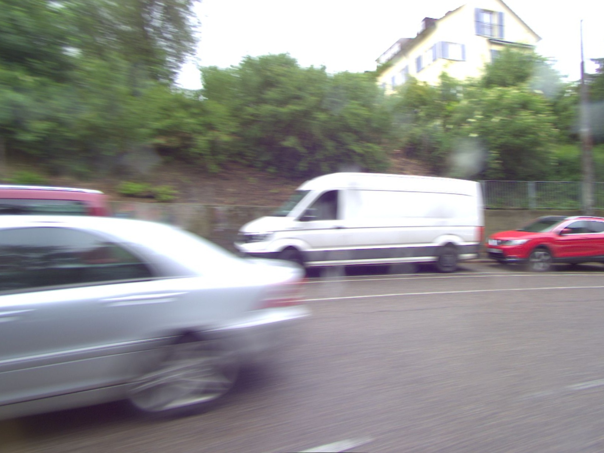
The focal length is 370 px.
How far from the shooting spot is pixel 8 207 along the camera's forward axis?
271 inches

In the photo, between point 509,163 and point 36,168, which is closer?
point 36,168

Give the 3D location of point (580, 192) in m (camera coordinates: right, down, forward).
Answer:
(11.86, -1.40, 15.07)

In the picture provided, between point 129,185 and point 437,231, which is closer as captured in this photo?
point 437,231

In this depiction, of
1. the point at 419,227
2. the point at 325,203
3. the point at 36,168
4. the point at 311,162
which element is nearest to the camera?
the point at 325,203

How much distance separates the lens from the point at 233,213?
1284 cm

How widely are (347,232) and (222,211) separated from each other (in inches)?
210

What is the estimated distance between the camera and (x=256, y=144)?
15794mm

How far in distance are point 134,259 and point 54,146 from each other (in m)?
10.7

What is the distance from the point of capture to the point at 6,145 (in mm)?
12798

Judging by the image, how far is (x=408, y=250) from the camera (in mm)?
9537

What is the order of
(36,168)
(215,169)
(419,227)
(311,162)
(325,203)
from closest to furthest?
(325,203) < (419,227) < (36,168) < (215,169) < (311,162)

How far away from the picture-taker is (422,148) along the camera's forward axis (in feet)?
61.0

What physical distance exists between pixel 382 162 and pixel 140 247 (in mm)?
14370

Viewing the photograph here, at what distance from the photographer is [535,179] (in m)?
16.6

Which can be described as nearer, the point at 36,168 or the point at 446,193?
the point at 446,193

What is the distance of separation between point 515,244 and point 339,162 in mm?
7622

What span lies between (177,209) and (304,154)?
5.45 meters

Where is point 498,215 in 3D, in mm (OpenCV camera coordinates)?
(8136, -431, 14823)

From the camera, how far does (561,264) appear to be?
36.6 feet

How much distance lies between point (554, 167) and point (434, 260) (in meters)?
11.9

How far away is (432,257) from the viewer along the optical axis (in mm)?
9858

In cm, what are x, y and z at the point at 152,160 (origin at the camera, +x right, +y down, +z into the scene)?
(-547, -233, 1409)
